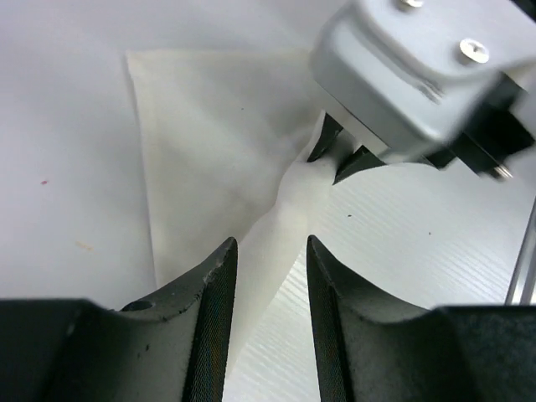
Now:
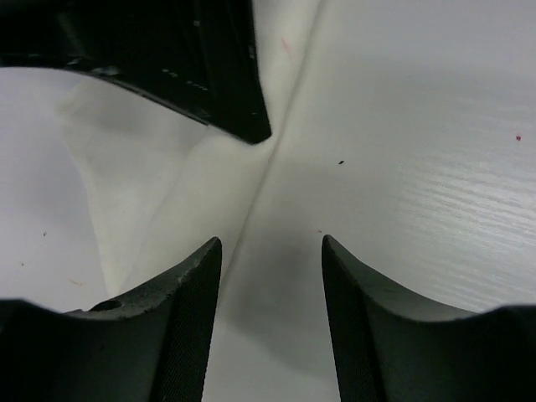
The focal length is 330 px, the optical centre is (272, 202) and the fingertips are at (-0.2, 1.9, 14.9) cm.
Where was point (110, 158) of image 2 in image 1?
[182, 132]
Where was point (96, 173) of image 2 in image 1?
[162, 140]
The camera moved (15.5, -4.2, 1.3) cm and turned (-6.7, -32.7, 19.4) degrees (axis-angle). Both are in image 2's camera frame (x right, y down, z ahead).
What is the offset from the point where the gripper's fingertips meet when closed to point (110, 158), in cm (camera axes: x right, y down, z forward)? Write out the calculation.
Match in image 1: (182, 132)
Lens distortion: small
With the camera's turn undone = (182, 132) rotated by (6.7, 32.7, -19.4) degrees = (346, 93)
Disparity in x = 346 - 110 = 236 px
Pixels from centre = 346 - 272 = 74 px
Depth = (focal length × move right - pixels from centre × move ahead) / disparity = (330 × 15.5 - 74 × 1.3) / 236 = (5115 - 96.2) / 236 = 5018.8 / 236 = 21.3 cm
Right of the camera ≈ -10.6 cm
Down from the camera ≈ -2.9 cm
From the fingertips = (right, down, depth) - fingertips = (-10.6, -2.9, 21.3) - (-0.2, 1.9, 14.9) = (-10.4, -4.8, 6.4) cm
Between the fingers? no
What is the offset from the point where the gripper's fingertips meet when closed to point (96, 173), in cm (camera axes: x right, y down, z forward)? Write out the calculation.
Match in image 1: (162, 140)
Lens distortion: small
With the camera's turn undone = (162, 140) rotated by (6.7, 32.7, -19.4) degrees = (331, 110)
Disparity in x = 331 - 96 = 235 px
Pixels from centre = 331 - 272 = 59 px
Depth = (focal length × move right - pixels from centre × move ahead) / disparity = (330 × 15.5 - 59 × 1.3) / 235 = (5115 - 76.7) / 235 = 5038.3 / 235 = 21.4 cm
Right of the camera = (x - centre x) × depth / focal length = (96 - 272) × 21.4 / 330 = -11.4 cm
Down from the camera = (y - centre y) × depth / focal length = (173 - 202) × 21.4 / 330 = -1.9 cm
From the fingertips = (right, down, depth) - fingertips = (-11.4, -1.9, 21.4) - (-0.2, 1.9, 14.9) = (-11.2, -3.8, 6.5) cm
Between the fingers? no
